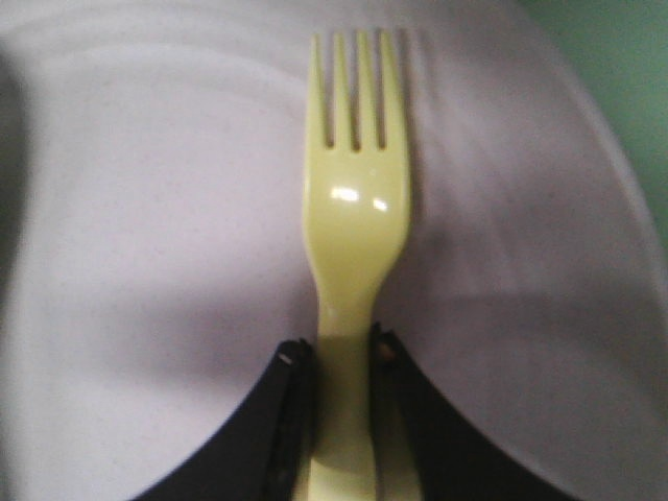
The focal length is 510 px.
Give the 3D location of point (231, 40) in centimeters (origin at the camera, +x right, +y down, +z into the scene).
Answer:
(-2.3, -4.7, 12.1)

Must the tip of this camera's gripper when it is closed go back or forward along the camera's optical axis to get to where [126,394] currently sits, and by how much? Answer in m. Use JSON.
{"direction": "forward", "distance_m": 0.020}

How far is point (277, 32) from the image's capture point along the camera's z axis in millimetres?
120

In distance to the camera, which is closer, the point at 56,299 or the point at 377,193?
the point at 377,193

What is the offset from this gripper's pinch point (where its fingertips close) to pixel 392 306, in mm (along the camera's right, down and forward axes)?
(12, -15, 8)

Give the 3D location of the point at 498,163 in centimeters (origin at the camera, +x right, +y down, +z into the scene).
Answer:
(3.8, -1.7, 11.6)

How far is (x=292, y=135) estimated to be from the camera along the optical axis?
0.407ft

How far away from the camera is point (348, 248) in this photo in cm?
11.0

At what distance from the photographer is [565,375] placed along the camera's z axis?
0.386 ft

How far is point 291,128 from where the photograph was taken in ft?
0.41

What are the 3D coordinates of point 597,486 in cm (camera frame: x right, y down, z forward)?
(5.8, 5.4, 11.3)

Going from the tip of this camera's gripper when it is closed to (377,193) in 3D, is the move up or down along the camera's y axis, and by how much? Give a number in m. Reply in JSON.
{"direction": "up", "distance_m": 0.041}

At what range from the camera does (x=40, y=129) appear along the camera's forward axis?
127mm

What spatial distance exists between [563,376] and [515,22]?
0.08 m

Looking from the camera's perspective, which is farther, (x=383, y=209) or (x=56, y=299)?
(x=56, y=299)

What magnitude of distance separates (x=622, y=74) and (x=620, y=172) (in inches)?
0.95

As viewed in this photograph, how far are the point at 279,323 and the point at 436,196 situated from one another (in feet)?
0.17

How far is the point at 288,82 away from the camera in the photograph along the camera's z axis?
12.2 centimetres

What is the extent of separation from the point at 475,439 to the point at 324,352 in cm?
4.1

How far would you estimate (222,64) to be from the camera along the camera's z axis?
0.12 metres

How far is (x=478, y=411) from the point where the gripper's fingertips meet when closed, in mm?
37

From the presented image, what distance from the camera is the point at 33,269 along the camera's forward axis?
0.13m

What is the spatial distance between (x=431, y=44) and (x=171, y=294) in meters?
0.09
